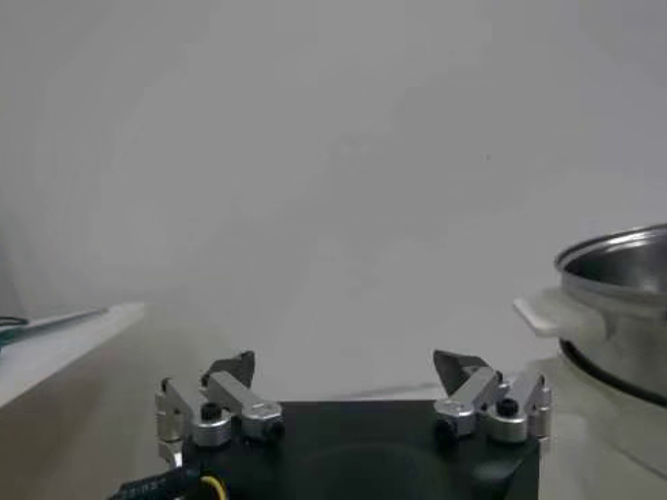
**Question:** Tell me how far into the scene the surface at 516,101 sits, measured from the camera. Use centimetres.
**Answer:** 62.6 centimetres

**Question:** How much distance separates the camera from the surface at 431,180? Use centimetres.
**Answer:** 64.8 centimetres

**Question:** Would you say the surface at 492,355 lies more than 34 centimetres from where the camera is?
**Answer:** Yes

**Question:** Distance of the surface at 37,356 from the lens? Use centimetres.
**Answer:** 41.8 centimetres

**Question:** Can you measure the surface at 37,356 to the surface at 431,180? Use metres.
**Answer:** 0.525 metres

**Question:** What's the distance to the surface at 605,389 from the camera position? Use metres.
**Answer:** 0.314 metres

